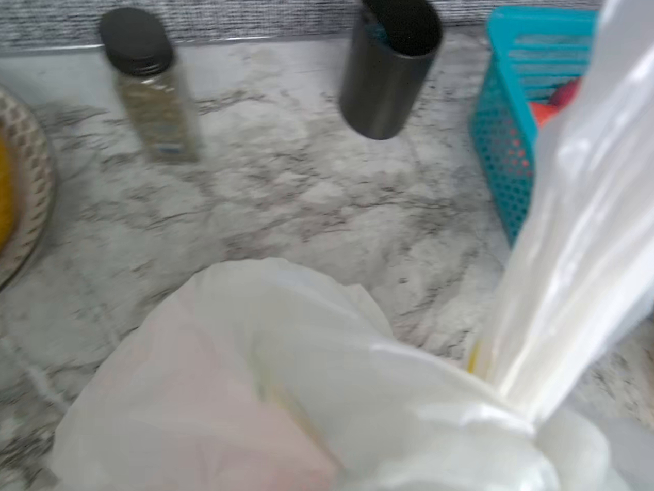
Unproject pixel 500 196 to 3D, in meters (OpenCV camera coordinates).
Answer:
(0.179, -0.046, 0.345)

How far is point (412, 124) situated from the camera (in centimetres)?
38.4

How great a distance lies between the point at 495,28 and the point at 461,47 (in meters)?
0.154

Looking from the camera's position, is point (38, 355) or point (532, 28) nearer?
point (38, 355)

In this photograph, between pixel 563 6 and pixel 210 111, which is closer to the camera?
pixel 210 111

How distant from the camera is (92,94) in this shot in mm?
332

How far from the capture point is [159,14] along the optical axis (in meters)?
0.372

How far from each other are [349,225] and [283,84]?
160mm

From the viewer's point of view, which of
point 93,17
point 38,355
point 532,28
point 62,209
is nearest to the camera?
point 38,355

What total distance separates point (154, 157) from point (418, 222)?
9.46 inches

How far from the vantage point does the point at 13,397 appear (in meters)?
0.241

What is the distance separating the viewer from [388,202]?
1.121 feet

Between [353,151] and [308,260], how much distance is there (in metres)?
0.122

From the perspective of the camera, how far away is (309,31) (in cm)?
42.0

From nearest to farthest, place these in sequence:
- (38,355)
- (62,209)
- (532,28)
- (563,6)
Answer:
(38,355) < (62,209) < (532,28) < (563,6)

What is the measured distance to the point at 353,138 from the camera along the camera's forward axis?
363mm

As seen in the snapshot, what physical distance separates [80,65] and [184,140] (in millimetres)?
138

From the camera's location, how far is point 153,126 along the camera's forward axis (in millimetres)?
274

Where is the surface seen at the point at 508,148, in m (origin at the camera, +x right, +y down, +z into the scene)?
(0.171, -0.084, 0.316)

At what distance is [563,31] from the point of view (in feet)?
1.100

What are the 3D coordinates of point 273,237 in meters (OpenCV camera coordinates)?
(-0.045, -0.005, 0.310)

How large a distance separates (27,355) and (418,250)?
1.020ft

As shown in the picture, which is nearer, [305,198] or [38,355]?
[38,355]
